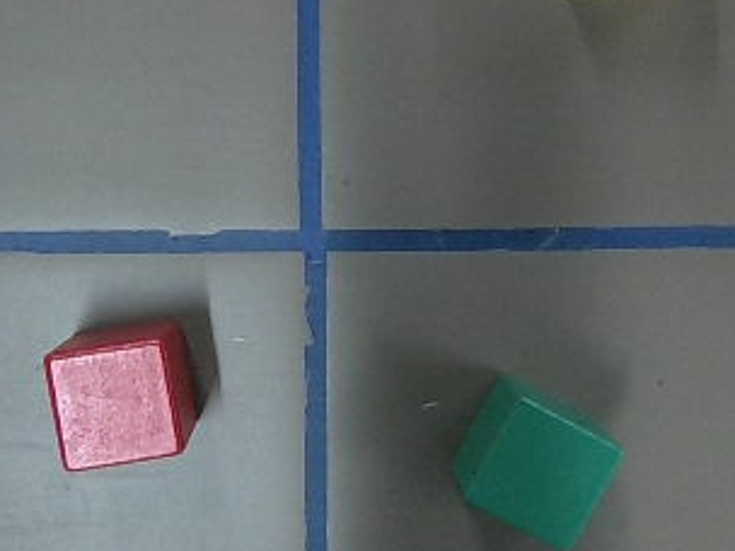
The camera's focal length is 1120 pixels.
| the point at (707, 221) camera distance | 497 millimetres. |
| the point at (172, 395) distance from lens | 449 millimetres. |
| lens-to-point at (83, 242) distance | 485 millimetres. |
| the point at (155, 245) depth (from camera) | 487 millimetres. |
| the point at (542, 462) distance from lens | 455 millimetres. |
| direct distance the point at (155, 245)–the point at (83, 242) | 32 millimetres. |
| the point at (10, 515) distance from viewpoint | 499 millimetres. |
